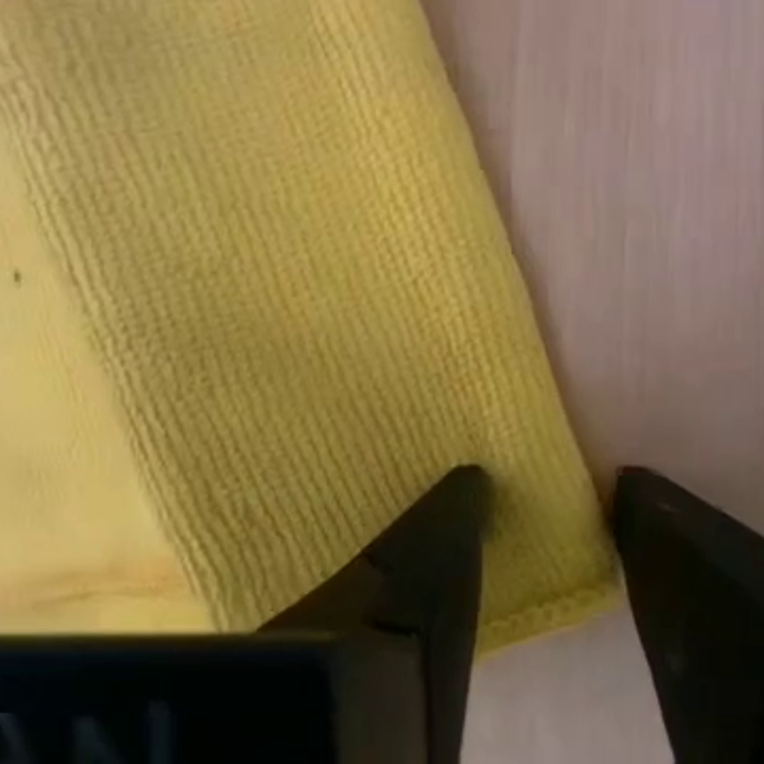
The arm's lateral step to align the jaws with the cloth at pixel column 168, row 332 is 6 centimeters left.
